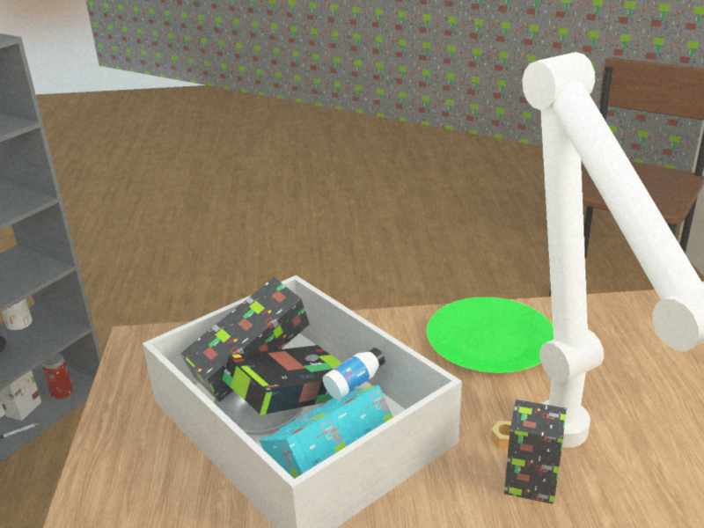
**Estimate the distance between the camera and the box at (326, 429). In millimetres, please.**
1052 millimeters.

**Estimate the distance between the camera and the plate at (489, 334). In millimetres, please.**
1380 millimeters.

**Estimate the distance between the camera and point (159, 363). In millimetres, please.**
1164 millimeters.

**Estimate the distance between the camera and point (576, 135). In millimetres, please.**
917 millimeters.

